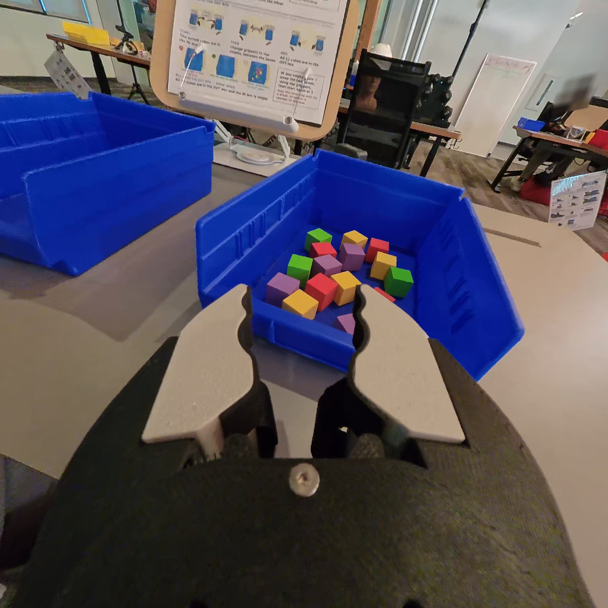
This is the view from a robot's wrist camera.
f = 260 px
- Distance between the grey tabletop located at (98, 329) and the spot at (40, 67) please
Use m. Leave out the unit.
= 6.43
- what's the real distance the spot at (457, 404) to the spot at (299, 61)
Use m. Leave out the unit.
= 0.58
- How far away from the viewer does the grey tabletop located at (98, 329) sit? Use m. Leave out the unit.
= 0.22
- What's the camera depth reading for the spot at (5, 63)? Use m. Leave out the unit.
= 3.55
- how far apart the spot at (73, 345) and the spot at (5, 63)
Use m. Leave out the unit.
= 6.20
